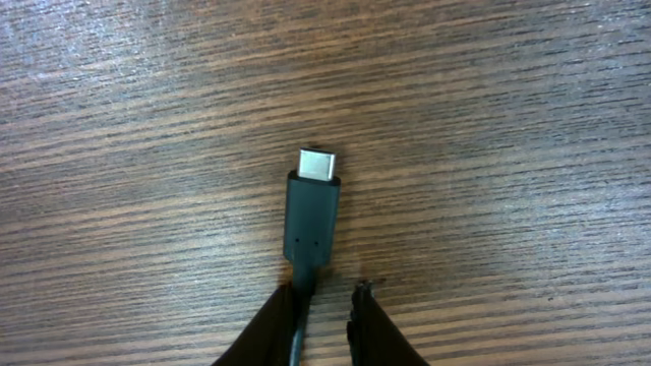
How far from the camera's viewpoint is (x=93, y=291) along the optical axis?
0.317ft

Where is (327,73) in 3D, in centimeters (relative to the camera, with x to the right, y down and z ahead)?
(0.1, -2.3, 7.0)

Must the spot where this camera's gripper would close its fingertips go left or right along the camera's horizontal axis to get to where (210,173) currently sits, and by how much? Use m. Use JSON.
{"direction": "left", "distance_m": 0.027}

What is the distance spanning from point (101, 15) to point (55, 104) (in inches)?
0.93

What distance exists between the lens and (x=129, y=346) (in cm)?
10.6

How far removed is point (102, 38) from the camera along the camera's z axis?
0.07 m

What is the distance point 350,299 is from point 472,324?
3.9cm

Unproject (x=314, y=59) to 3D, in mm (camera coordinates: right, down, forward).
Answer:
(-2, -26, 69)

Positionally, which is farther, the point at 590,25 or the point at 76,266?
the point at 76,266

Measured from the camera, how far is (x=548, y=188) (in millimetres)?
80

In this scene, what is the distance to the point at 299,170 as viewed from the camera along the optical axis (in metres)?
0.08

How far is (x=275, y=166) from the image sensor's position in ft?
0.26

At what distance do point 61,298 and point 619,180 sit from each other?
0.511 ft

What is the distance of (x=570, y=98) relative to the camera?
0.07 metres

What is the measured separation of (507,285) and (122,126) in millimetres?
109

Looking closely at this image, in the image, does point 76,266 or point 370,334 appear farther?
point 76,266

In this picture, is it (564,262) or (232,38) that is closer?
(232,38)

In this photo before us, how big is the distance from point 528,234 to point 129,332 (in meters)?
0.12

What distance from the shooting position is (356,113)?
0.241 feet

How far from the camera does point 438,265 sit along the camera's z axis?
0.09m

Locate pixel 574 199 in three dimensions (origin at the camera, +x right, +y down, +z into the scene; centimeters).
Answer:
(6.3, 0.4, 8.2)

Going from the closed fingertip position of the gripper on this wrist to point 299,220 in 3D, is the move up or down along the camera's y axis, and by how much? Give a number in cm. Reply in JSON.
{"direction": "up", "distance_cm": 2.6}

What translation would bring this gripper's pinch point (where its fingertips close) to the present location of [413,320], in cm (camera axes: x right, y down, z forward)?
(2.8, 0.7, 0.4)

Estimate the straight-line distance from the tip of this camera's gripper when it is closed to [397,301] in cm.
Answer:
2.2

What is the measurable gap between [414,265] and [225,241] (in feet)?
0.17
